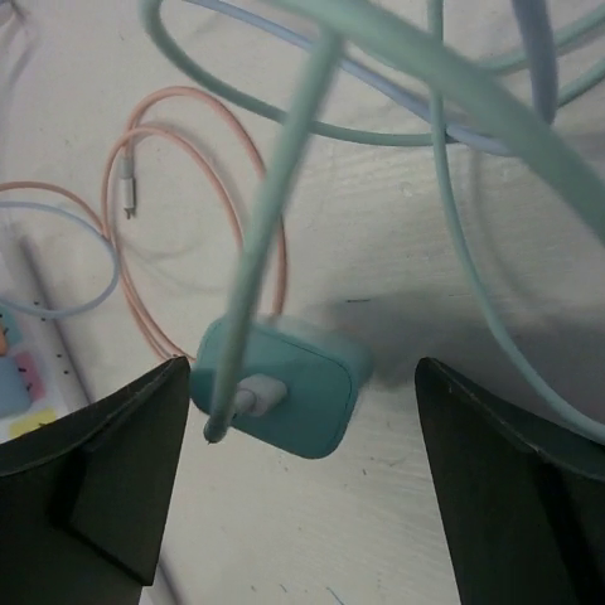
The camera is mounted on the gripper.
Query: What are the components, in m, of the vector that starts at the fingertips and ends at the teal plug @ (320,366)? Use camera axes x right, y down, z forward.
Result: (0.005, -0.003, -0.021)
